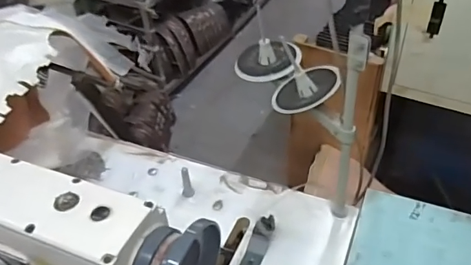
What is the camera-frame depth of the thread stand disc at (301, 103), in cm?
74.1
